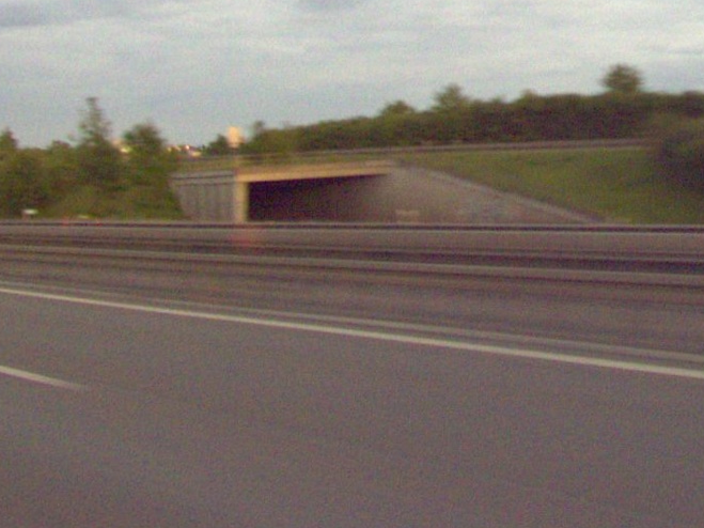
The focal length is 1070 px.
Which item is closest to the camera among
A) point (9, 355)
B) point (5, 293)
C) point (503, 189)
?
point (9, 355)

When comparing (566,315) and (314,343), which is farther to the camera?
(566,315)

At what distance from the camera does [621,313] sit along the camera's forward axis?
14.1 m

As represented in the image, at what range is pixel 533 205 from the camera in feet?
235

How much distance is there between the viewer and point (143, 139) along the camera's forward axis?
83527 millimetres

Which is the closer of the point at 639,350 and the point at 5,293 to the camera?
the point at 639,350

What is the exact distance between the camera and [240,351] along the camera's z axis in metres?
12.2

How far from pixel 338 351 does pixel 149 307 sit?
7484 mm

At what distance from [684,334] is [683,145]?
2197 inches

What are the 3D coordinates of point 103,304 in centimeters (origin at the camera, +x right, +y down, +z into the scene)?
(-413, 63, 1960)

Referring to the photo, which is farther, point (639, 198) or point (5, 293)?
point (639, 198)

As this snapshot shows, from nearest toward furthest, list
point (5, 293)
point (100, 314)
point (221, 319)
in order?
point (221, 319)
point (100, 314)
point (5, 293)

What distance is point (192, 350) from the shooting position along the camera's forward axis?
40.8 ft

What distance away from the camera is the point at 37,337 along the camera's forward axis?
14.6m

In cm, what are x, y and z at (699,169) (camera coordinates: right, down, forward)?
(2232, -588, 6601)

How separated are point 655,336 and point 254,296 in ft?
30.5

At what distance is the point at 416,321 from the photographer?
14.5m

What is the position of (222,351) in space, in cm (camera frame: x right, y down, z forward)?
(-133, 91, 1214)

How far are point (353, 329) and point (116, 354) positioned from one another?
2.92 m

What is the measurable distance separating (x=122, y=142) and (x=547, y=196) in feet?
106

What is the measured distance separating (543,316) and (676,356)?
3.66m

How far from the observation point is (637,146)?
245 feet

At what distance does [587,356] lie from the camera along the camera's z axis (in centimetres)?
1055
